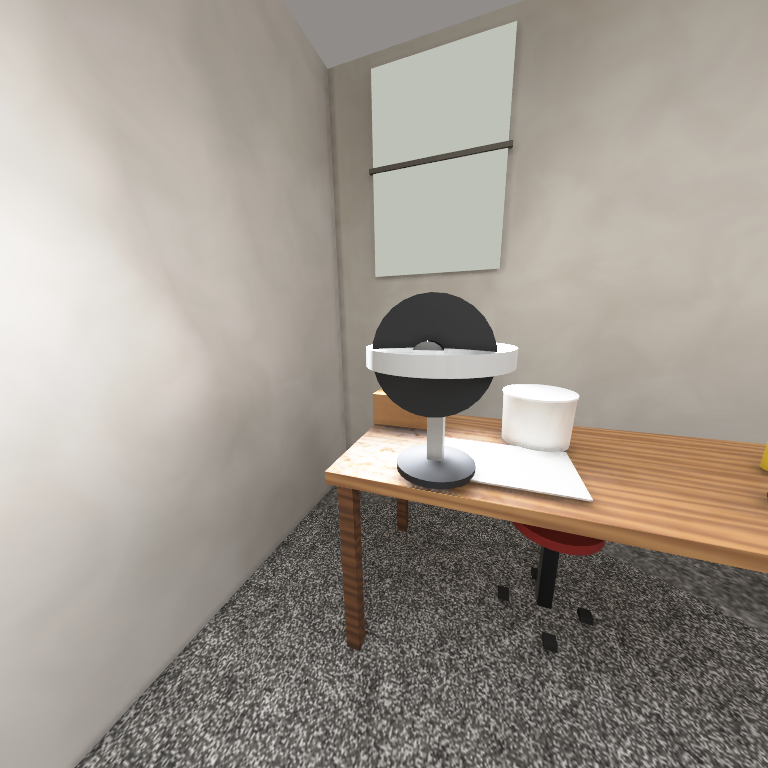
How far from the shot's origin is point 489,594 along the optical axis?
1426mm

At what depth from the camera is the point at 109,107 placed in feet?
2.866

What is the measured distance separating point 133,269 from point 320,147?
5.200 ft

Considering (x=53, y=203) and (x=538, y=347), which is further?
(x=538, y=347)

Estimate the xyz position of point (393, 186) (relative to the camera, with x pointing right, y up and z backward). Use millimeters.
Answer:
(64, 1331, -1925)

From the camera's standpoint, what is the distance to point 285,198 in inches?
63.95

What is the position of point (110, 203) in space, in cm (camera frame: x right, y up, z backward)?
(-85.2, 56.2, -89.0)

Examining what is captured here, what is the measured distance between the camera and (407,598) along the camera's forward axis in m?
1.413

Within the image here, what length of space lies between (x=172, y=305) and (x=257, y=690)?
4.866 feet

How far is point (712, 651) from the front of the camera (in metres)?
1.171

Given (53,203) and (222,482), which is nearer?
(53,203)

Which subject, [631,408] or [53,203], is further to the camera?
[631,408]

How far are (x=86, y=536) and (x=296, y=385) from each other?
1109 millimetres

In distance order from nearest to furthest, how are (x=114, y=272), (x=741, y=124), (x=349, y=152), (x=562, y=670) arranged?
(x=114, y=272)
(x=562, y=670)
(x=741, y=124)
(x=349, y=152)

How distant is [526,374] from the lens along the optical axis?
1927 millimetres

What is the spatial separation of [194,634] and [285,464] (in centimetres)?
82.3

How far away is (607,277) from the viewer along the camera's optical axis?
1668mm

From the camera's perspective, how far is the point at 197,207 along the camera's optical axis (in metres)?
1.150

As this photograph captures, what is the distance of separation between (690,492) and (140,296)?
6.239ft

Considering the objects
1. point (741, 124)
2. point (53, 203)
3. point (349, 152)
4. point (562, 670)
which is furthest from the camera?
point (349, 152)

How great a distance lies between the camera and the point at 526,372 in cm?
192.4

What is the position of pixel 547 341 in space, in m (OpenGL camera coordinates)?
(1.054, 0.274, -1.843)

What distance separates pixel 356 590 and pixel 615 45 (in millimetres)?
2859
